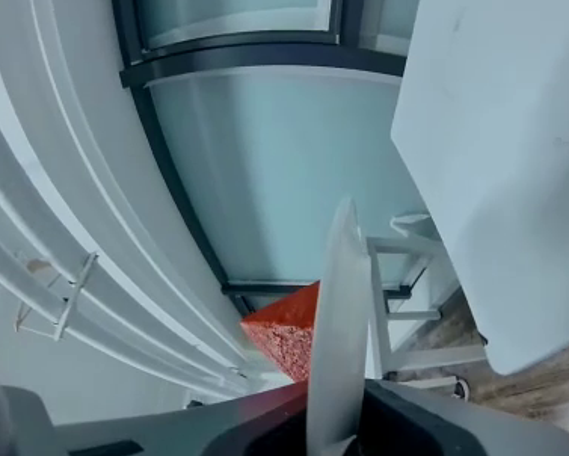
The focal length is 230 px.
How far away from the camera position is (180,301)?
5.548 feet

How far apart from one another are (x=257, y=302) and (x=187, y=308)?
0.700 metres

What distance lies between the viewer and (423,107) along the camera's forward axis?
0.345 m

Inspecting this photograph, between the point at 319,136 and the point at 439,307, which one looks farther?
the point at 439,307

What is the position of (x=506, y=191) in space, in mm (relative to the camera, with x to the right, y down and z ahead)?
(193, -44, 145)

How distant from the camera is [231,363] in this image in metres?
2.557

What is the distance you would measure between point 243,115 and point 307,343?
1.071 metres

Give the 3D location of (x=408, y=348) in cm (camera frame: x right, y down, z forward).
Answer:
(114.2, 113.5, 173.8)

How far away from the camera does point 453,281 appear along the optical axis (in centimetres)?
110.4

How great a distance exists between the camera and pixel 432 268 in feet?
4.536

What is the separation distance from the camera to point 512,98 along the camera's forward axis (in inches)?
5.31

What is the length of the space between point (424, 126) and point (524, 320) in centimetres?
35.0

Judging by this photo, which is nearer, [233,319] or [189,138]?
[189,138]

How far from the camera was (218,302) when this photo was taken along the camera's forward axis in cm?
191.0

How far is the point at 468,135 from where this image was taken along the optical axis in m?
0.211

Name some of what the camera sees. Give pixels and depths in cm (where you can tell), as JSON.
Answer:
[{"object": "plate", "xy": [335, 329]}, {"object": "watermelon slice", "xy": [284, 329], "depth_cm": 11.5}]

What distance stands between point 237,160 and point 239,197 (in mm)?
230

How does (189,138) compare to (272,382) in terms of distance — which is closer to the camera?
(189,138)
